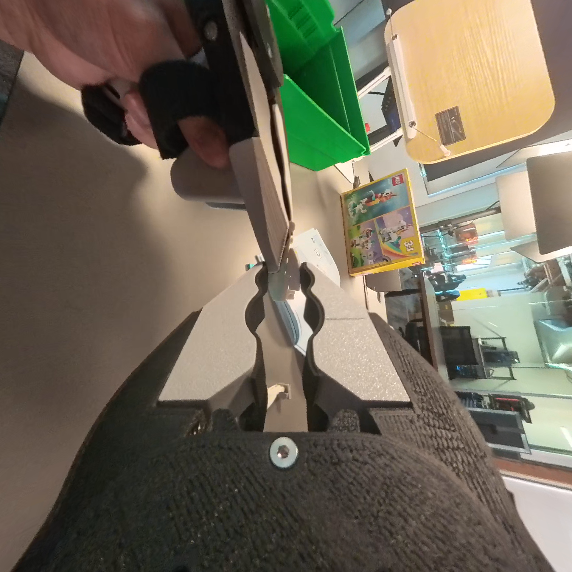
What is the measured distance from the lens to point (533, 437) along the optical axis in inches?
176.34

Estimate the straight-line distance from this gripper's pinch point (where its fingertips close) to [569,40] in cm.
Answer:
204.3

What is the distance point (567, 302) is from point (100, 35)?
6.696 metres

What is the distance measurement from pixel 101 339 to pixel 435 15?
0.788 m

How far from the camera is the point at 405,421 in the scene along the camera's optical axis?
0.059 meters

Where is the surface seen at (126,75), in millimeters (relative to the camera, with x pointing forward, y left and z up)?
(116, 77, 101)

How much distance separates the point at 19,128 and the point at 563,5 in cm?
197.6

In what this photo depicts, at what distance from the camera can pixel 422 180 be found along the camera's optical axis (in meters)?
4.279

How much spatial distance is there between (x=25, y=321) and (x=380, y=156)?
171.82 inches

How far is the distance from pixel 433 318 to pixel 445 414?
2.651 m

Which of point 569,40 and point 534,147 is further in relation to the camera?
point 569,40

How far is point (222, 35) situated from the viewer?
8.8cm

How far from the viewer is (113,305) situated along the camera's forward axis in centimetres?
16.2

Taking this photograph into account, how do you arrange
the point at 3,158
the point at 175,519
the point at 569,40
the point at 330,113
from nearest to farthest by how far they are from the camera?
the point at 175,519 < the point at 3,158 < the point at 330,113 < the point at 569,40

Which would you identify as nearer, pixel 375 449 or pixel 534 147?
pixel 375 449

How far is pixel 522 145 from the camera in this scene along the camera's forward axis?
5.715ft

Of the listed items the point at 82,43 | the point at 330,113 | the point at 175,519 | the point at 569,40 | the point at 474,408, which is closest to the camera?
the point at 175,519

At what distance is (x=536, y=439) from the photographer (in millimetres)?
4434

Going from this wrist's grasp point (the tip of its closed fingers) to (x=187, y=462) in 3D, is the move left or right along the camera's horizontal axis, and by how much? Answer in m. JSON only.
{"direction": "left", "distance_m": 0.020}

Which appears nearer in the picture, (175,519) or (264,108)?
(175,519)

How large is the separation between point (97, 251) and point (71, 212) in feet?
0.088

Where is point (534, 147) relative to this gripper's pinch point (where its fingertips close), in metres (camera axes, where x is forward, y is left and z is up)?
(0.284, -0.452, 0.238)

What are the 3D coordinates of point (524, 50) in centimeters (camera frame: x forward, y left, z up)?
(43.7, -43.5, 42.9)

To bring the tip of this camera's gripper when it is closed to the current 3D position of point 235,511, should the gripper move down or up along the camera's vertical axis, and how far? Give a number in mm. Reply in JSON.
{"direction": "down", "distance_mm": 53}

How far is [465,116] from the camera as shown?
46.6cm

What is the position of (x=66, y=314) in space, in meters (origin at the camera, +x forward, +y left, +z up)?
(0.142, 0.130, -0.017)

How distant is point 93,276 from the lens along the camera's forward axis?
0.510 feet
